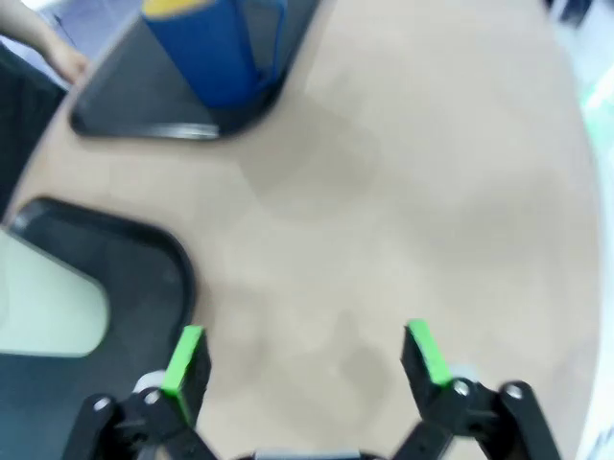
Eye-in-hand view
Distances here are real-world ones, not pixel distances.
Operator: What is the Euclidean distance between pixel (298,134) and pixel (303,83)?
Robot: ~6.1 centimeters
Operator: how far away is pixel (336,203) from pixel (379,127)
Robot: ~7.8 centimeters
Operator: Is pixel (298,134) more distant from the camera than 56 centimeters?
Robot: Nope
Operator: Pixel (494,234) is how far from the camera?
Robot: ~23.0 centimeters
